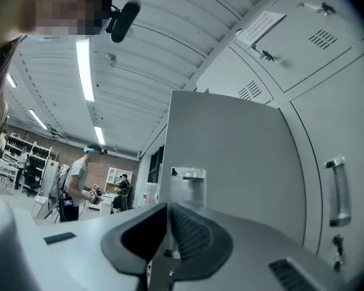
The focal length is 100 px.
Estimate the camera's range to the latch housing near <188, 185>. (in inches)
Around 4.8 in.
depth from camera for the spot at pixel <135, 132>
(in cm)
Looks like 298.1 cm.
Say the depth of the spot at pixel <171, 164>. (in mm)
The spot at pixel <171, 164> sits about 126 mm away.
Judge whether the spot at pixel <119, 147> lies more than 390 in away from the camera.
No
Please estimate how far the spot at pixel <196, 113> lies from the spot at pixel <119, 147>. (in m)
I'd say 4.769 m.
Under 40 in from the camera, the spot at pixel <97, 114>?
No
